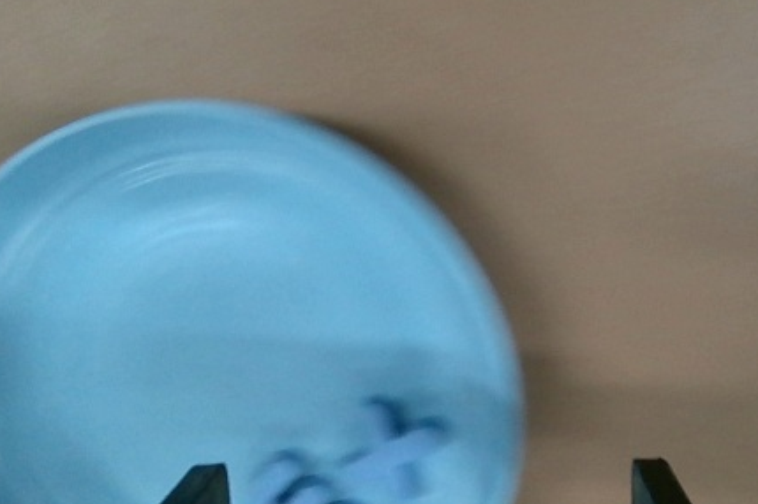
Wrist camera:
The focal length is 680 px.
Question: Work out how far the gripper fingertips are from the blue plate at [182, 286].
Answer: approx. 115mm

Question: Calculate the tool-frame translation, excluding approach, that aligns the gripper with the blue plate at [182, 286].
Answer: left 88mm, up 31mm

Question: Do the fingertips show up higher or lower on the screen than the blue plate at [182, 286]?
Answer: lower

